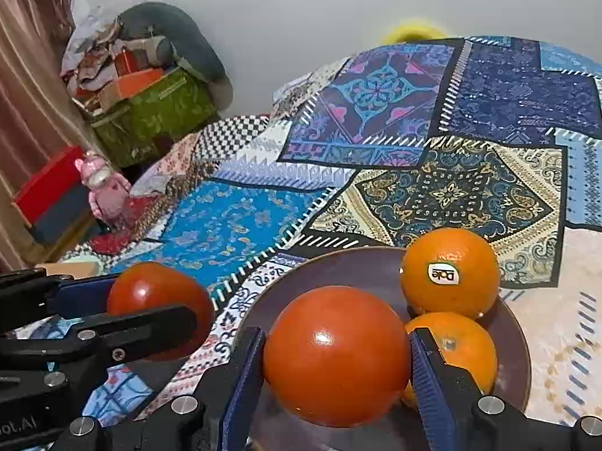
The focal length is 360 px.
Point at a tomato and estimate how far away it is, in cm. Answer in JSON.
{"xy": [336, 351], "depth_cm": 9.7}
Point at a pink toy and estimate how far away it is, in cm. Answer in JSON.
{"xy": [108, 195], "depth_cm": 83.8}
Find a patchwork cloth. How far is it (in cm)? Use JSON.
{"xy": [531, 146], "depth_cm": 33.8}
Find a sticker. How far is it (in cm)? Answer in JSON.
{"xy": [441, 273], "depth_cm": 20.8}
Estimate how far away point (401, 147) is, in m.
0.41
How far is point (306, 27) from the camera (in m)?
1.21
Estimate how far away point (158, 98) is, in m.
1.27
